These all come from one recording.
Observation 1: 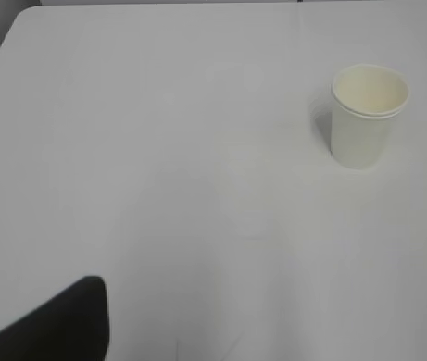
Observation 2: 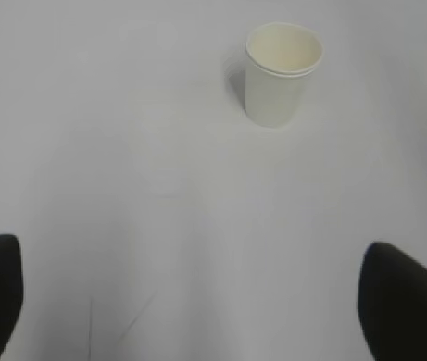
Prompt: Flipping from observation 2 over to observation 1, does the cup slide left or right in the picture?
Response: Right

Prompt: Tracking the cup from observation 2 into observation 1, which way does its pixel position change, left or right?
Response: Right

